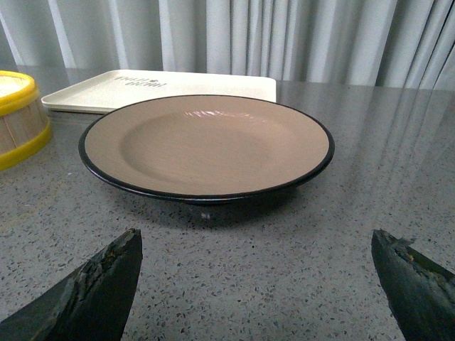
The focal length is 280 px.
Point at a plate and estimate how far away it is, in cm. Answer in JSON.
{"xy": [207, 142], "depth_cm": 30.5}
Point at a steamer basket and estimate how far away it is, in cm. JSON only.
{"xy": [18, 117], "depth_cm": 29.1}
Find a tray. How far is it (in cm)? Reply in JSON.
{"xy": [107, 93], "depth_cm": 54.0}
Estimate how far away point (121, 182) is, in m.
0.180
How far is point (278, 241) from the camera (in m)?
0.205
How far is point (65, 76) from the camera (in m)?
0.690
